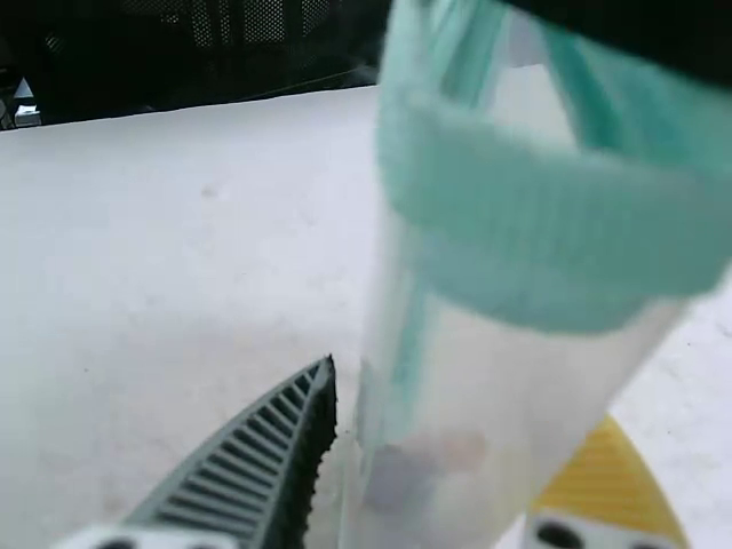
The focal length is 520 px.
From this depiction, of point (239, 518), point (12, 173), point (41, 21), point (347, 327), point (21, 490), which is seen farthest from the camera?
point (41, 21)

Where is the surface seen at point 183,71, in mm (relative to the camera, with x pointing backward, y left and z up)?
(-537, 189, 210)

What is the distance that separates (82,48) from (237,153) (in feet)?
0.761

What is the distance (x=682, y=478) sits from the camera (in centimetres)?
24.5

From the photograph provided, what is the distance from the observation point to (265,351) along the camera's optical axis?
0.282 metres

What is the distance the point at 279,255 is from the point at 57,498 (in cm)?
17.3

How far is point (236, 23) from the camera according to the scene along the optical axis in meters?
0.515

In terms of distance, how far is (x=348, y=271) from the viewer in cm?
32.6

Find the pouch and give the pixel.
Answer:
(503, 229)

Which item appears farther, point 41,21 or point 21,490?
point 41,21

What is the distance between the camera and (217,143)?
1.356 feet

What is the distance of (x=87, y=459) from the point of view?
236 millimetres

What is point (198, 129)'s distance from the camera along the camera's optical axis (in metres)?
0.424

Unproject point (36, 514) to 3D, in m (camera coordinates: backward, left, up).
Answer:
(-0.219, 0.140, -0.102)

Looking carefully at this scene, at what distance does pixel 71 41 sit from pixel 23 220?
0.806 ft

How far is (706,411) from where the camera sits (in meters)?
0.271

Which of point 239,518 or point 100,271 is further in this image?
point 100,271

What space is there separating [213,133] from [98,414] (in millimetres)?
251
